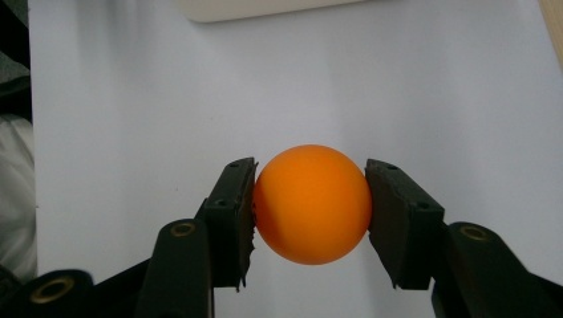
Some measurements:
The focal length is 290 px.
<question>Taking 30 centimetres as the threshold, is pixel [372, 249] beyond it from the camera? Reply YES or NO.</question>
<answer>NO</answer>
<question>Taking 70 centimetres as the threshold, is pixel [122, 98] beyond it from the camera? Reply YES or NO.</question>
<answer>NO</answer>
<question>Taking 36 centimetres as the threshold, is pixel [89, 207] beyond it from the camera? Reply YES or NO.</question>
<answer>NO</answer>
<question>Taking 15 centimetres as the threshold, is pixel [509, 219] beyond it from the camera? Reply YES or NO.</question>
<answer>YES</answer>
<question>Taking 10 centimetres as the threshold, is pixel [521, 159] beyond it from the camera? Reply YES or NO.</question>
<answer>YES</answer>
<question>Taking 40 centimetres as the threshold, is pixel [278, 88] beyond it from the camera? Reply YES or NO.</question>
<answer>NO</answer>
